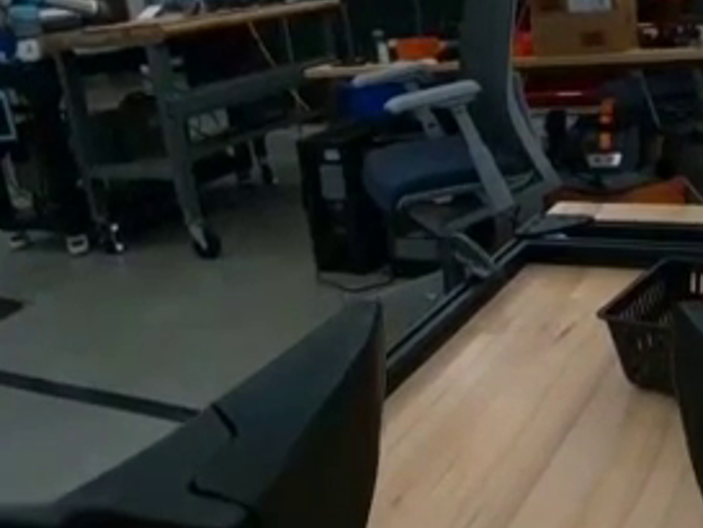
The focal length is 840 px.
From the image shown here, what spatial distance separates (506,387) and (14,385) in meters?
2.47

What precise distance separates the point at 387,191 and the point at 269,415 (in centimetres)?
232.8

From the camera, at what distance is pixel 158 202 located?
4.13 metres

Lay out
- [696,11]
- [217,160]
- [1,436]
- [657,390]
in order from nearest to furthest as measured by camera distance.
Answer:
[657,390], [1,436], [696,11], [217,160]

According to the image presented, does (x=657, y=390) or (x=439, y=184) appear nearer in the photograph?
(x=657, y=390)

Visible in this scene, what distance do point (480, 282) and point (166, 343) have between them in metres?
2.32

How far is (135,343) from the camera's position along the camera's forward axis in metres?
2.94

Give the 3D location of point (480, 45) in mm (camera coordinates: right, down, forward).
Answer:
(363, -616, 2285)

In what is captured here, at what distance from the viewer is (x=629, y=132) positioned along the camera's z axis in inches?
99.18

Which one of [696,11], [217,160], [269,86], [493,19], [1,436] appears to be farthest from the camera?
[217,160]

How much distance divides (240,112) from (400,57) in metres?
1.20

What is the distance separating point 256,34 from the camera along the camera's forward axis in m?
3.93

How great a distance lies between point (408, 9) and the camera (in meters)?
4.41

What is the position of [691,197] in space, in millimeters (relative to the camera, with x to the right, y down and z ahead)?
(1074, -210, 2509)

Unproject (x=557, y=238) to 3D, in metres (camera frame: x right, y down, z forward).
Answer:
(0.194, -0.024, 0.767)

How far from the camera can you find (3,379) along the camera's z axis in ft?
9.21

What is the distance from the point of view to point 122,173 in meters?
3.70

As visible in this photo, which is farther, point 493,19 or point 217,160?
point 217,160

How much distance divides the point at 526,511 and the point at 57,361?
2647 millimetres

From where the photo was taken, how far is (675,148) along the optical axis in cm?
268.0

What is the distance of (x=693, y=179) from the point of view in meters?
2.66

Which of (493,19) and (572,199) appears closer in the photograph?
(493,19)

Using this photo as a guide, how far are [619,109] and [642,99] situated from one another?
5.04 inches
